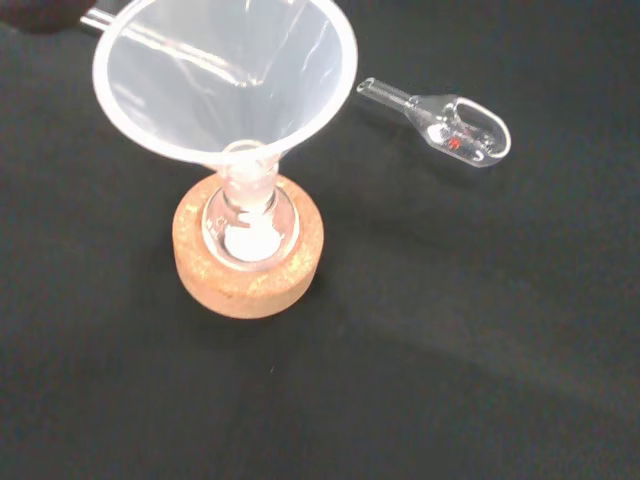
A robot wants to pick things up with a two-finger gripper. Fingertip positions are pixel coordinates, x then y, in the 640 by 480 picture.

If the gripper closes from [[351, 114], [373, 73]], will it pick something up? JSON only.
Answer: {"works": false, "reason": "off_balance"}

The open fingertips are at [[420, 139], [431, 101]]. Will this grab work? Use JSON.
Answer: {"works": true}

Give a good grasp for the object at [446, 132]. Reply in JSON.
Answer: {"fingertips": [[404, 149], [427, 86]]}

